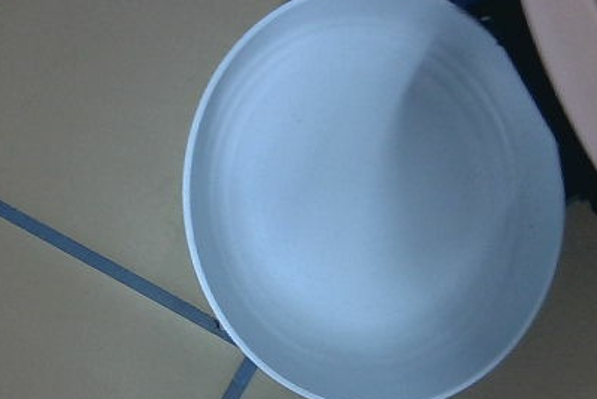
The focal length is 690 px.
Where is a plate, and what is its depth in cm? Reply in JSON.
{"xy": [372, 190], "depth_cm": 37.1}
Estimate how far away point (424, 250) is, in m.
0.373
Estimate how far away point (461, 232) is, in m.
0.368
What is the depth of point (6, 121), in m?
0.414
